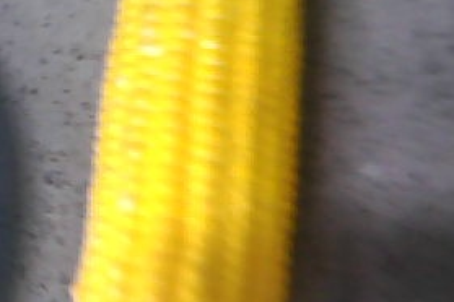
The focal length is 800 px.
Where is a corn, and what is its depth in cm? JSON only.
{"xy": [179, 294], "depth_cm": 17.8}
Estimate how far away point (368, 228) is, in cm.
21.4
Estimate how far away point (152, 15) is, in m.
0.19
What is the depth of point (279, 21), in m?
0.20
